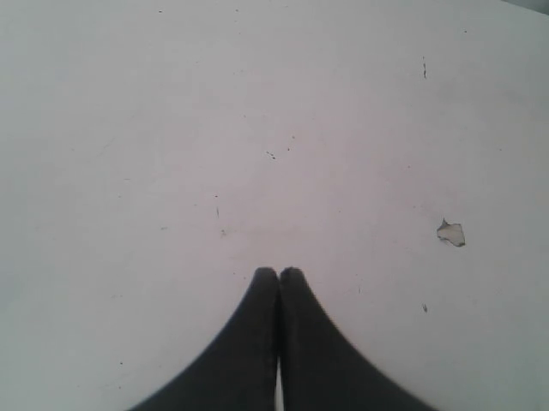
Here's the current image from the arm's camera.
Operator: Depth reading at the surface at column 190, row 40? Answer in centimeters. Leave out the unit.
Robot: 40.3
Operator: What distance separates the small pale chip at column 450, row 232 from the camera? Answer in centimeters. Leave out the unit.
Robot: 30.8
Operator: Distance of the surface at column 498, row 30 from the lens? Answer in centimeters. Leave out the unit.
Robot: 55.8
Operator: Say the depth of the surface at column 223, row 44. Answer in centimeters. Leave out the unit.
Robot: 40.9
Operator: In this picture, how far from the camera is the surface at column 45, row 159? Answer in centimeters. Leave out the unit.
Robot: 27.8
Operator: Has the surface at column 485, row 206 got more than 60 centimeters of space between it and the camera? Reply YES or NO.
Robot: NO
